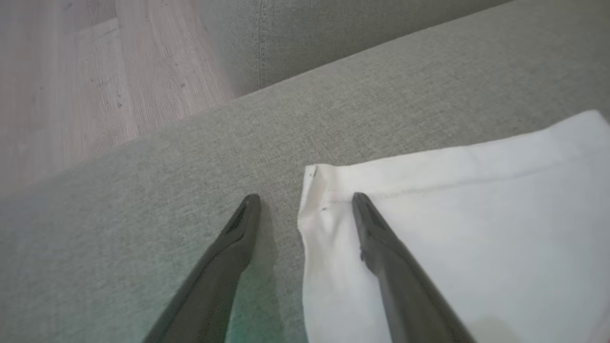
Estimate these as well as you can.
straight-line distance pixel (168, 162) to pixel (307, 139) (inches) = 2.8
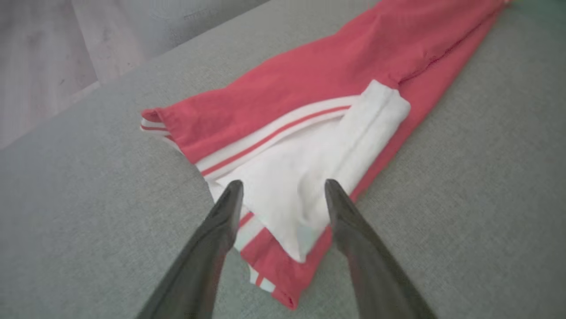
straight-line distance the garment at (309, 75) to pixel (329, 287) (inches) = 6.0
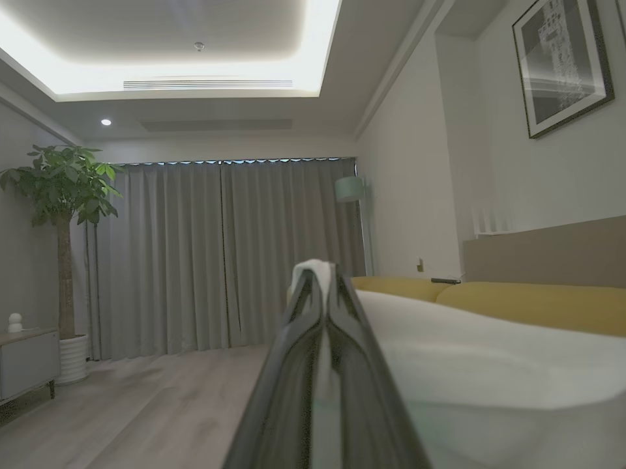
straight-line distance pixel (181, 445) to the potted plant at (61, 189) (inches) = 88.0
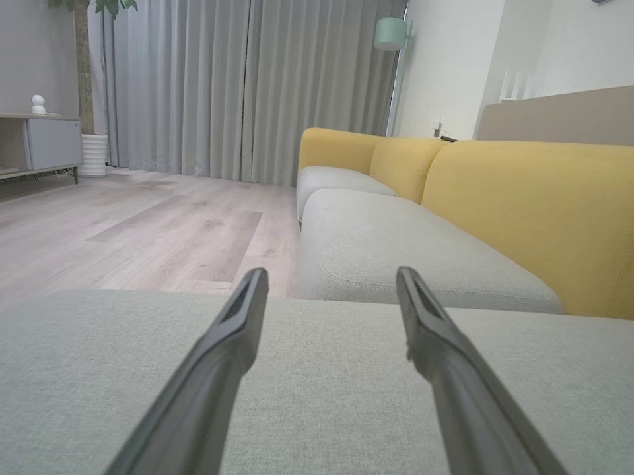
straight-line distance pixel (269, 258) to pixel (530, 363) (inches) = 51.8
